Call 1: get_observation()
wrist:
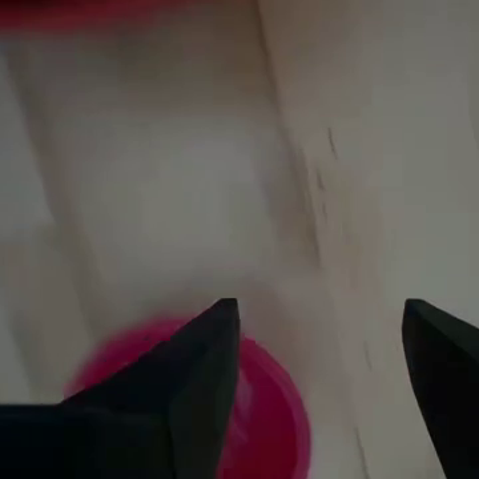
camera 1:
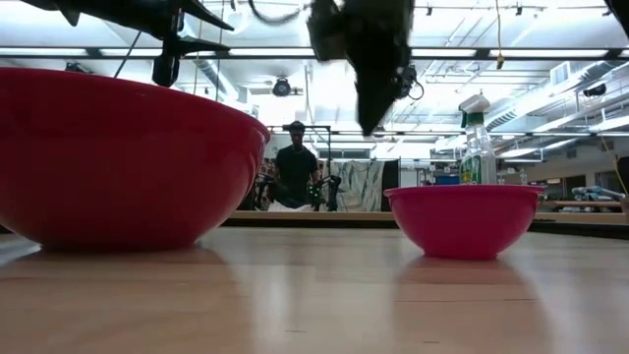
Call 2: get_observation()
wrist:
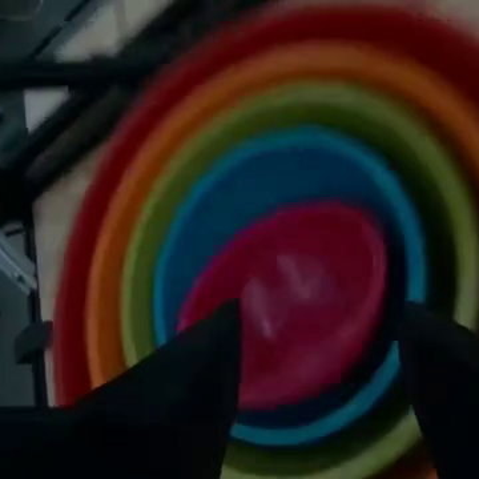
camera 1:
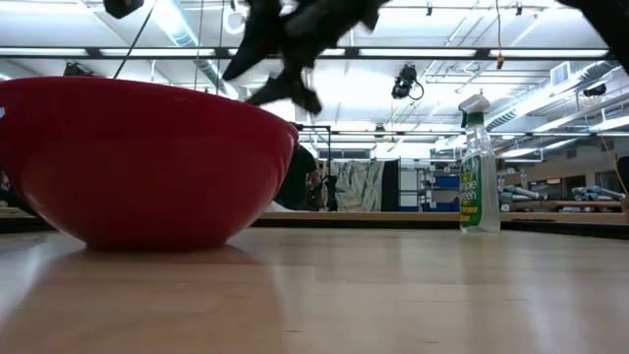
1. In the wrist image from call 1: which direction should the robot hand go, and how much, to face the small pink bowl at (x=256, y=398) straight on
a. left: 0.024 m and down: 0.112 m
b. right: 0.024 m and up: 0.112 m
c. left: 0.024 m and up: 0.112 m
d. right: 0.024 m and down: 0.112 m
a.
